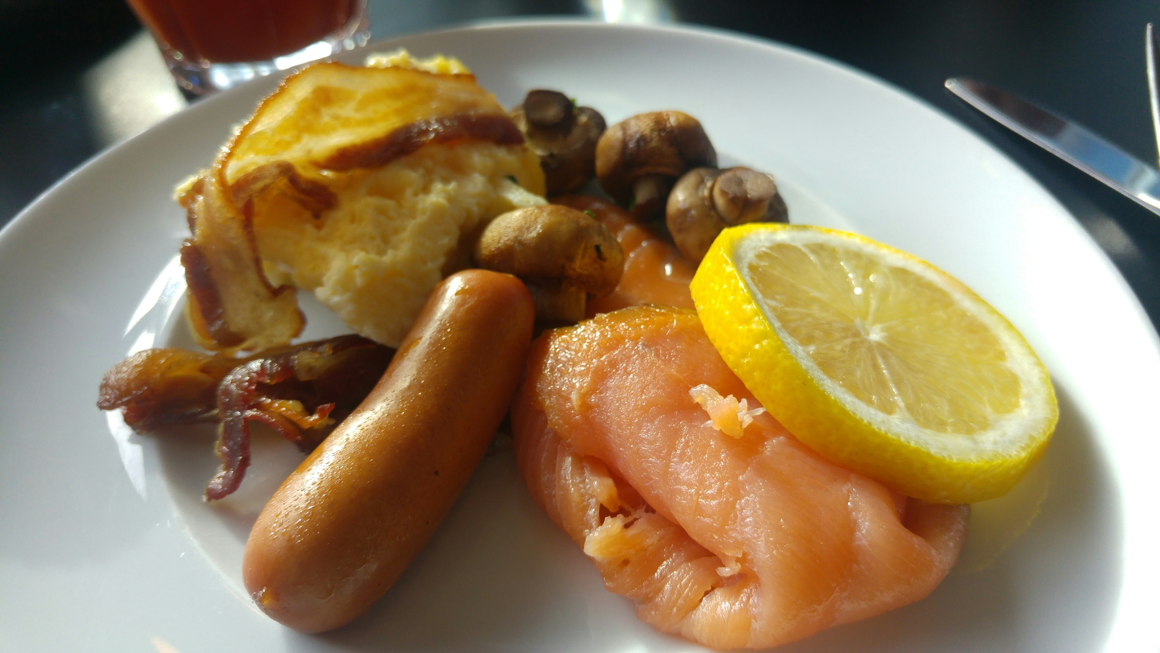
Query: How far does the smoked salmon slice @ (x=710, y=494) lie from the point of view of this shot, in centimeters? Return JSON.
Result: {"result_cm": 12.6}
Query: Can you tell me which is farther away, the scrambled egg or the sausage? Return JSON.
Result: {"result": "scrambled egg"}
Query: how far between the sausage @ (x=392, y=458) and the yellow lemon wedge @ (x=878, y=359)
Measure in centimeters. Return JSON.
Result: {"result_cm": 8.0}
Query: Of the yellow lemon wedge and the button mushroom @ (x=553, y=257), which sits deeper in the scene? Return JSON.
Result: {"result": "button mushroom"}
